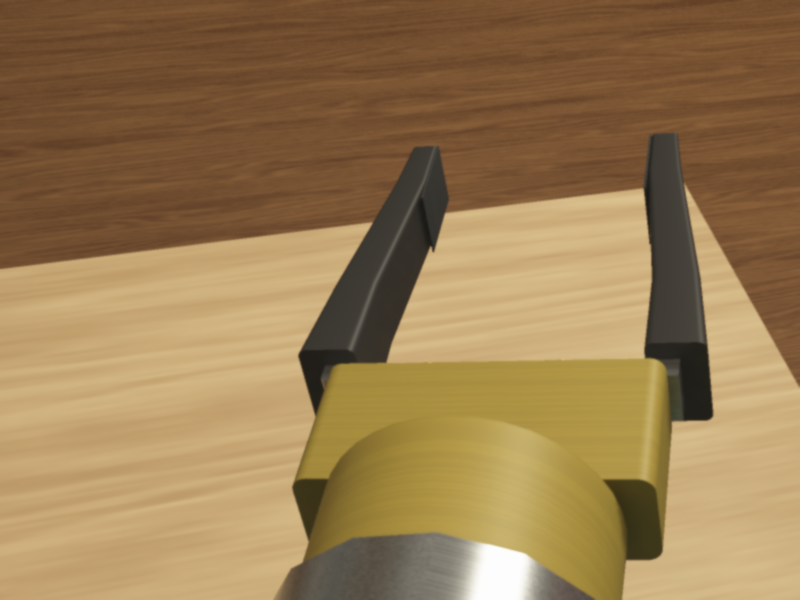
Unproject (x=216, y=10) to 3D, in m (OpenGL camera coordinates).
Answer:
(-0.271, 0.428, -2.302)

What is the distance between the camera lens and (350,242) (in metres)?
0.808

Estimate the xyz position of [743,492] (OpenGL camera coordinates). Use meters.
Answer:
(0.163, -0.092, -0.741)

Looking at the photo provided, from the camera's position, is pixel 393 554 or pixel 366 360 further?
pixel 366 360

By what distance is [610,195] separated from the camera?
859 mm

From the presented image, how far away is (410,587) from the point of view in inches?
11.73

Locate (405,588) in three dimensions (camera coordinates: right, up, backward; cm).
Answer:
(0.1, -5.5, -29.8)

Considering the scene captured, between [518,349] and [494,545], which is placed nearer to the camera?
[494,545]

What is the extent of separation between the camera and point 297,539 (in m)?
0.688

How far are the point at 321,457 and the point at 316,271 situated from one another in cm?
42.4

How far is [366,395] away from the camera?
1.268 feet

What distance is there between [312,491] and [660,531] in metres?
0.082

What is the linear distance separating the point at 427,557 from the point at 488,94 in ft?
6.570

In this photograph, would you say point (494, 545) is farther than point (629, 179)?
No

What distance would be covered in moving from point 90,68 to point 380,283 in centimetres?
183.3

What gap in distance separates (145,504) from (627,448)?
1.232 ft

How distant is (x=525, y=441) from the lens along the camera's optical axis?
336 mm

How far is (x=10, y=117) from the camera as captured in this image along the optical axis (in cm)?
209.7

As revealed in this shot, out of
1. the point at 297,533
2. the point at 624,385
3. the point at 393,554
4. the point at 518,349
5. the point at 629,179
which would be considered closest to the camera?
the point at 393,554

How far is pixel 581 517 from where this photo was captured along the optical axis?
33.1 centimetres

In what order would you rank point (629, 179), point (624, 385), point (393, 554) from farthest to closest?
point (629, 179) → point (624, 385) → point (393, 554)

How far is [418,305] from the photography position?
30.97 inches
